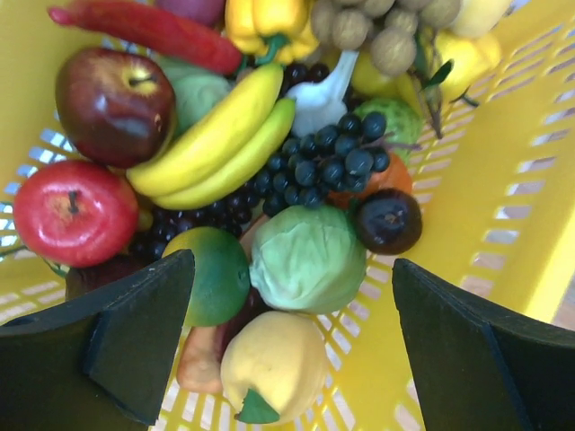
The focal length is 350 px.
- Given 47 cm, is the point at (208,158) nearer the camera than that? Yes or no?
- Yes.
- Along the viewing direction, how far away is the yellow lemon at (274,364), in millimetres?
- 241 mm.
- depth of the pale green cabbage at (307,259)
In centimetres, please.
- 25.1 cm.
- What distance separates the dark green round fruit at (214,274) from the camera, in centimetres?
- 25.0 cm.
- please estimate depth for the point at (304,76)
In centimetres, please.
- 32.6 cm.
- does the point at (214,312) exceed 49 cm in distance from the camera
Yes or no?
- No.
